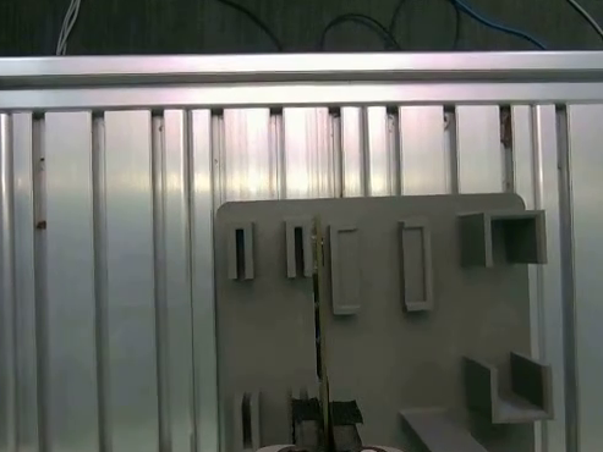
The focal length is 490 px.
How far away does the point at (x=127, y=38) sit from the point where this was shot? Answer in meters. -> 1.151
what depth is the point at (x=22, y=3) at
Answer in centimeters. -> 114.5
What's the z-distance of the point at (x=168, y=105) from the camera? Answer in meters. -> 0.326
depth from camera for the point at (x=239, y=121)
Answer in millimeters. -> 329
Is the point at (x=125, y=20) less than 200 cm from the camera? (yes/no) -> Yes
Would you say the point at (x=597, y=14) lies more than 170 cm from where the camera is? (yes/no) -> No
